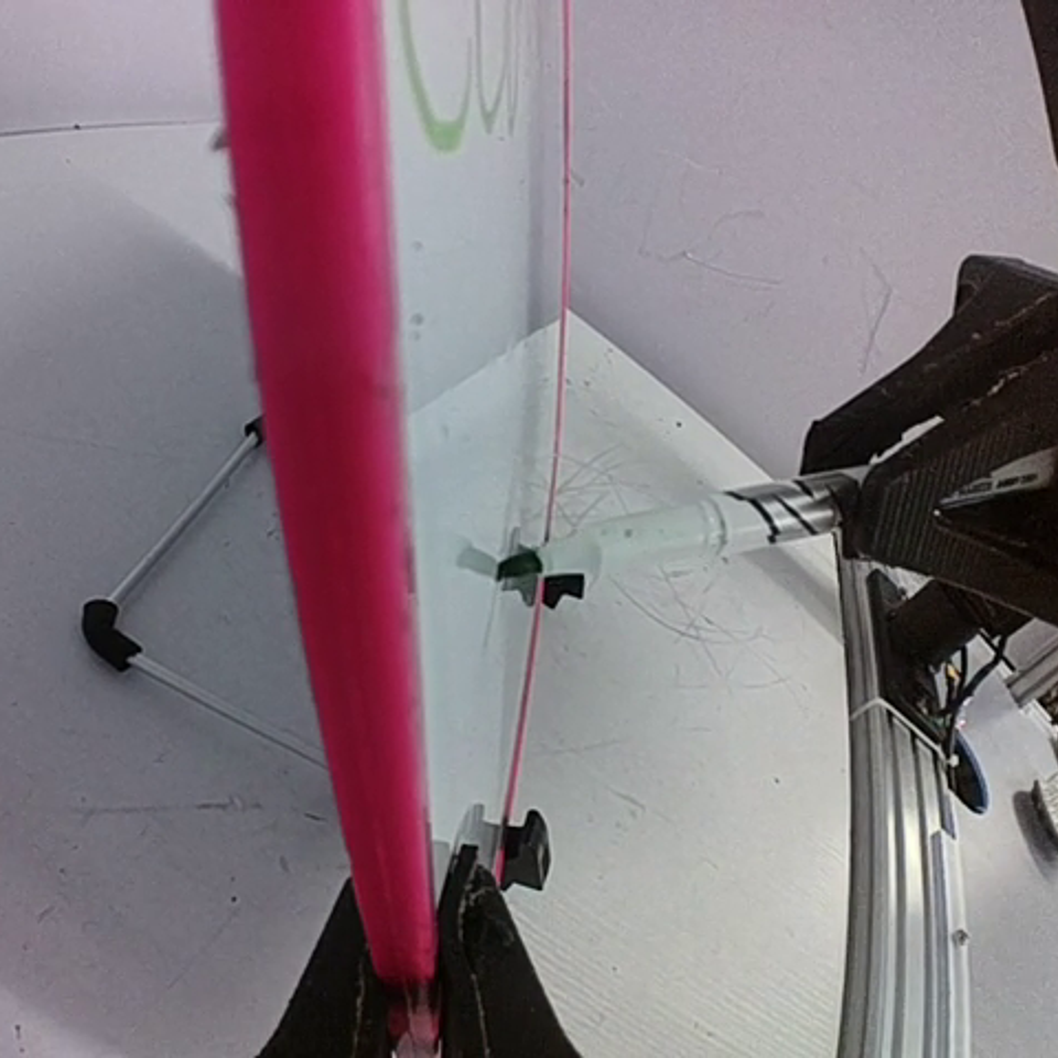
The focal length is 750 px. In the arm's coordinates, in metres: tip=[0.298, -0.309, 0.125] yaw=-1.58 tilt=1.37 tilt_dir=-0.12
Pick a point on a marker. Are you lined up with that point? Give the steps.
Marker: pixel (675, 532)
Going straight down, the gripper lands at: (212, 1029)
Offset right in the picture ≈ 0.022 m
Offset up in the picture ≈ 0.045 m
Picture right, in the arm's axes = (cos(yaw), sin(yaw)) = (cos(-1.58), sin(-1.58)) = (-0.009, -1.000)
Picture up, in the arm's axes = (-sin(yaw), cos(yaw)) = (1.000, -0.009)
Move = offset right × picture right + offset up × picture up = 0.022 × (-0.009, -1.000) + 0.045 × (1.000, -0.009) = (0.045, -0.022) m
Target = tip + move = (0.298, -0.309) + (0.045, -0.022) = (0.343, -0.331) m
Length of the move = √(0.045² + (-0.022)²) = 0.050 m
Lined up (within 0.02 m)? 0.050 ≥ 0.02, so no
